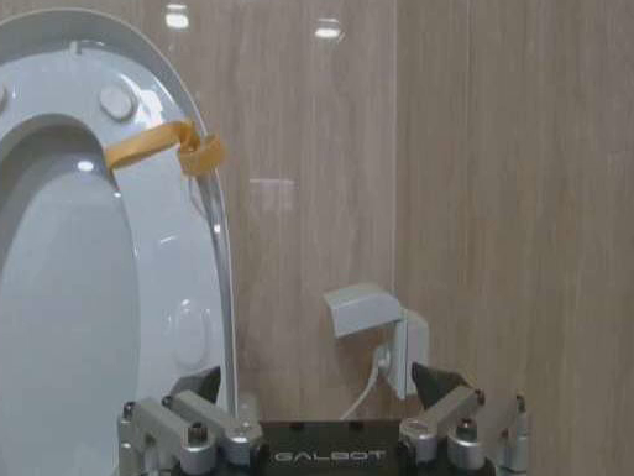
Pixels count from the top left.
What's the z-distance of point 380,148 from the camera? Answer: 75.8 cm
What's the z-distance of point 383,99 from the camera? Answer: 76.5 cm
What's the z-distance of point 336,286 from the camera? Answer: 72.8 cm
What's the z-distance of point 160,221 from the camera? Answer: 39.1 cm
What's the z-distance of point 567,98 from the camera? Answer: 39.4 cm
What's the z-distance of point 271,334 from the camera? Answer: 70.3 cm
